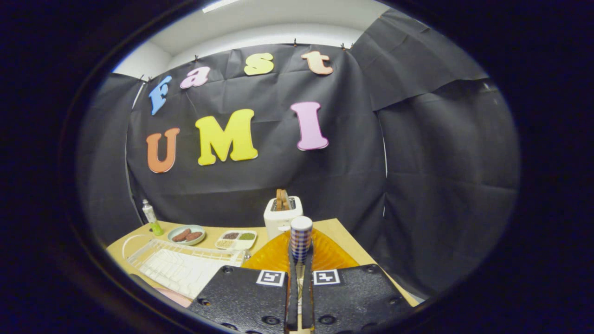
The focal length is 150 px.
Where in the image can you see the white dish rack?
(181,265)

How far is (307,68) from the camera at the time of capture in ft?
2.405

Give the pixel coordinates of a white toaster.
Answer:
(282, 214)

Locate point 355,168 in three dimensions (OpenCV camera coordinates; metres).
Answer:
(0.301, -0.015, 0.793)

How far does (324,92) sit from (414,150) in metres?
0.605

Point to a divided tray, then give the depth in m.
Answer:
[235, 240], 0.494 m

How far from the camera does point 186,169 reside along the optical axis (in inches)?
25.83

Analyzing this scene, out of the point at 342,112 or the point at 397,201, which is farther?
the point at 342,112

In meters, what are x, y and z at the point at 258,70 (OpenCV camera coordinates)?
(-0.266, -0.715, 0.699)

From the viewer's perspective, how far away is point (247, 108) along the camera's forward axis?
0.707m

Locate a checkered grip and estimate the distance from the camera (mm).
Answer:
(300, 241), 89 mm

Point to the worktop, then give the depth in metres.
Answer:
(334,231), 0.538 metres

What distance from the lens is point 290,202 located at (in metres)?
0.523

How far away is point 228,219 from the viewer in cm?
70.3

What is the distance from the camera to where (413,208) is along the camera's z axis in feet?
1.814

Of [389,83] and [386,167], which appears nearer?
[389,83]

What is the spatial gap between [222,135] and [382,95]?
0.914 meters

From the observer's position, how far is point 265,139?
732 millimetres

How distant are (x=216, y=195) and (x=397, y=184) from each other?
0.970 meters

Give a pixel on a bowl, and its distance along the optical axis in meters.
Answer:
[186,234], 0.467 meters

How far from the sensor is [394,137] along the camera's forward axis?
2.162ft

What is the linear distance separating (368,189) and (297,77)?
875 mm

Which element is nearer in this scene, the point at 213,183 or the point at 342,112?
the point at 213,183
